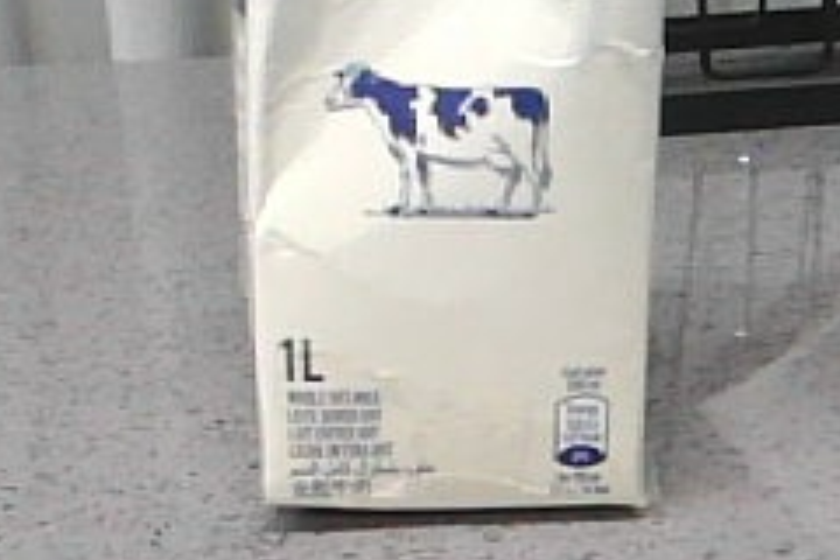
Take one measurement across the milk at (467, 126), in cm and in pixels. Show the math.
True span ≈ 7.3 cm
Endpoints: (239, 126), (659, 126)
Span in the image = 659 - 239 = 420 px
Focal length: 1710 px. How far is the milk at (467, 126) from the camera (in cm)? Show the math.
Distance = focal length * true span / span in the image = 1710 * 7.3 / 420 = 29.7 cm
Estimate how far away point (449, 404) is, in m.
0.318
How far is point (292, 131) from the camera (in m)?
0.299
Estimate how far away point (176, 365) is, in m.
0.418
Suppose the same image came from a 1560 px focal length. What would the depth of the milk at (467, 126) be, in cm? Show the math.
Distance = focal length * true span / span in the image = 1560 * 7.3 / 420 = 27.1 cm
